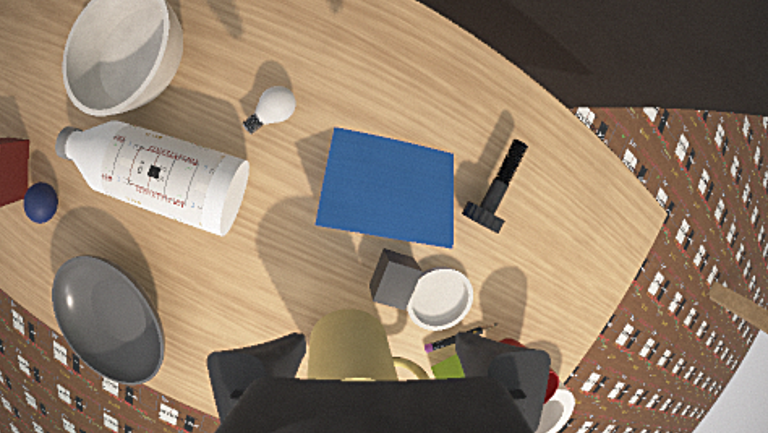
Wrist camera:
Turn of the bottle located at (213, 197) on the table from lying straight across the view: 21 deg
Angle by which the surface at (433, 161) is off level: 36 deg
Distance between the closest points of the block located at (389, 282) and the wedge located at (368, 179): 25 millimeters
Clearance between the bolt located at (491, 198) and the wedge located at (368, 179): 15 millimeters
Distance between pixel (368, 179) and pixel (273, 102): 97 millimeters
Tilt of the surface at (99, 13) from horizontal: 81 deg
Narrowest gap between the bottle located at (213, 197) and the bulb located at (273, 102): 22 millimeters
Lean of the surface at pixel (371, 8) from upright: 90 deg
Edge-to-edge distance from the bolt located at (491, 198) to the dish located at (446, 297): 50 millimeters
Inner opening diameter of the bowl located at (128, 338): 145 millimeters
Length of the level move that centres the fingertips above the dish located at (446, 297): 101 millimeters
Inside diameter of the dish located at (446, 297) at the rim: 58 millimeters
